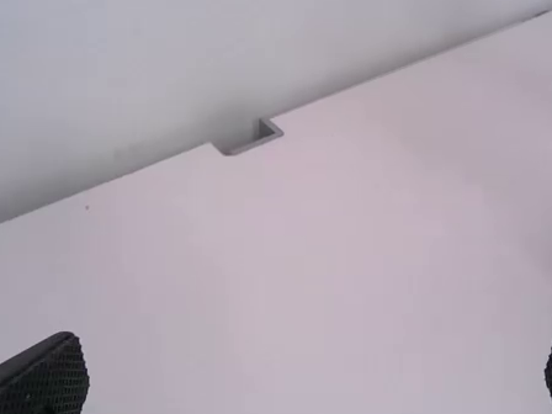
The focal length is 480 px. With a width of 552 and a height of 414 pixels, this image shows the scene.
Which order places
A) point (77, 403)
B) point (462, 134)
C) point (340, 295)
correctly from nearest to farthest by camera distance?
point (77, 403), point (340, 295), point (462, 134)

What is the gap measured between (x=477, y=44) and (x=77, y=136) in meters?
0.51

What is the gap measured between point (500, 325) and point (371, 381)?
0.329ft

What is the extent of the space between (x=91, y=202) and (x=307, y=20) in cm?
26.6

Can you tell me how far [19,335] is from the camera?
0.32 metres

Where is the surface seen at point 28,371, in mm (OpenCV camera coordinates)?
(-39, 26, 82)

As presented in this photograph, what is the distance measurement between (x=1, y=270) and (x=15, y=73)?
14.1 centimetres

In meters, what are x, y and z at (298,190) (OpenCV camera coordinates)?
(0.020, -0.015, 0.415)

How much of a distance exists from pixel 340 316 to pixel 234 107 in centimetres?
25.1

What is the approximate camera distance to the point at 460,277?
0.35 m

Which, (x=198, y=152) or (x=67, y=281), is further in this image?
(x=198, y=152)

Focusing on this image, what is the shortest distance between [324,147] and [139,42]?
0.19 metres

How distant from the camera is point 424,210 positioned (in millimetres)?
397

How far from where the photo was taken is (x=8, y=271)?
1.170 ft

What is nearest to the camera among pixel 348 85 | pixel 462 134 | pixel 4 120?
pixel 4 120

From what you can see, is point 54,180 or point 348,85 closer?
point 54,180

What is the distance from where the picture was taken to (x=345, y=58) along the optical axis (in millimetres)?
534

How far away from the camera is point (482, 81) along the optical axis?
0.55 meters

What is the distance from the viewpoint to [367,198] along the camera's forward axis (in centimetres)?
40.6

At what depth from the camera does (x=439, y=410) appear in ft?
0.92

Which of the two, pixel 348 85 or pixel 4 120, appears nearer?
pixel 4 120

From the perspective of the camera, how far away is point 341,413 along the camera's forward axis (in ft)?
0.92

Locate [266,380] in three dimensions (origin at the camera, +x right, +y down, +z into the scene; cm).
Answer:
(-0.5, 10.3, 29.5)
